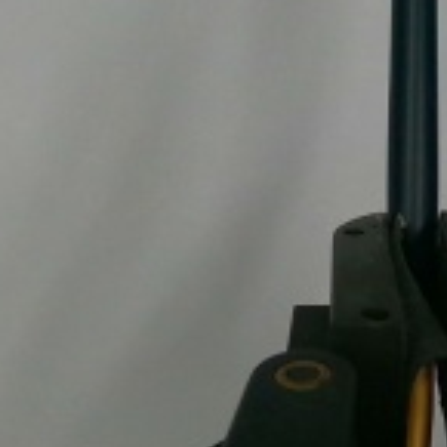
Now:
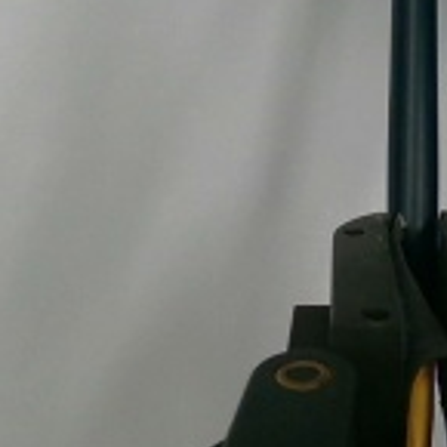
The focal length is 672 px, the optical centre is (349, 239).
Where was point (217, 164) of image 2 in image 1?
[363, 141]
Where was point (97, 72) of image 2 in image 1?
[260, 45]
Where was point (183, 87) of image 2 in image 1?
[339, 66]
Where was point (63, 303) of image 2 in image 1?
[206, 261]
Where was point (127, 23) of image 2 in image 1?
[293, 1]
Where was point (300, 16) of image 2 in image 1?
out of view
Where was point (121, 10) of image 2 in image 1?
out of view
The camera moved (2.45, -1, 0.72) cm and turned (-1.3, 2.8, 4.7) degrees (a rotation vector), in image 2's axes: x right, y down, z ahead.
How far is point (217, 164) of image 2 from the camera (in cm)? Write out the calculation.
Match in image 1: (363, 141)
Lens distortion: small
Without the rotation = (363, 141) rotated by (1.3, -2.8, -4.7) degrees = (321, 126)
Parallax in x = 321 − 217 = 104 px
Pixels from centre = 321 − 349 = -28 px
Depth = (focal length × move right − pixels from centre × move ahead) / parallax = (672 × 2.45 − (-28) × 0.72) / 104 = (1646.4 − (-20.16)) / 104 = 1666.56 / 104 = 16.0 cm
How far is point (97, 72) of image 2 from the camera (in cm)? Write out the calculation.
Match in image 1: (260, 45)
Lens distortion: small
Without the rotation = (260, 45) rotated by (1.3, -2.8, -4.7) degrees = (209, 36)
Parallax in x = 209 − 97 = 112 px
Pixels from centre = 209 − 349 = -140 px
Depth = (focal length × move right − pixels from centre × move ahead) / parallax = (672 × 2.45 − (-140) × 0.72) / 112 = (1646.4 − (-100.8)) / 112 = 1747.2 / 112 = 15.6 cm
